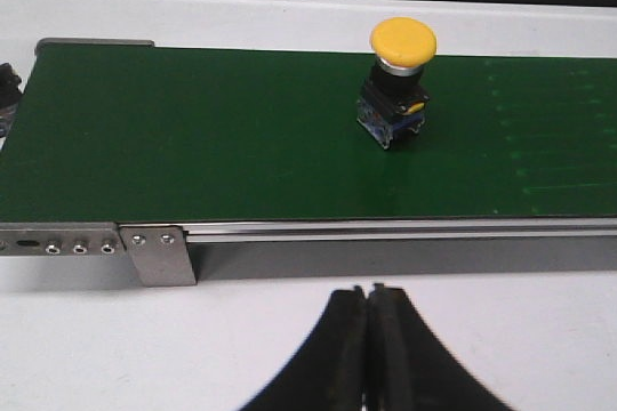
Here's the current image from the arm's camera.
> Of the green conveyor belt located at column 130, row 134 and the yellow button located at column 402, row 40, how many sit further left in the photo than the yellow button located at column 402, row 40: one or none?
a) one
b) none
a)
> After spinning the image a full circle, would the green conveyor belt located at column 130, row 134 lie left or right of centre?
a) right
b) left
b)
